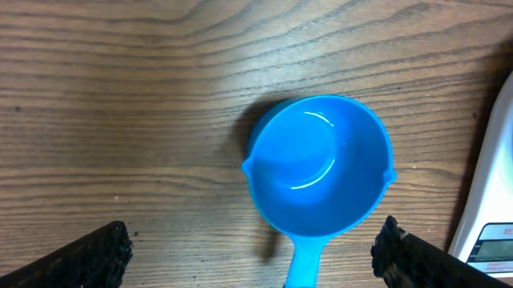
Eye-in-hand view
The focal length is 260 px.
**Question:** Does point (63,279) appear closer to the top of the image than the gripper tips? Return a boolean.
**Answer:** False

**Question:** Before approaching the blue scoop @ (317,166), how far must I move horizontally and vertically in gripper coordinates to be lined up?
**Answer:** 46 millimeters to the right, 29 millimeters down

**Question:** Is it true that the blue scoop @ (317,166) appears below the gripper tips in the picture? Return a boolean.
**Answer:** False

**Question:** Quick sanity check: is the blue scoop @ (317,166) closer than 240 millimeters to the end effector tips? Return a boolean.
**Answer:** True

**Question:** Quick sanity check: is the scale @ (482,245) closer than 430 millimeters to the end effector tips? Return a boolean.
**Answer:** True

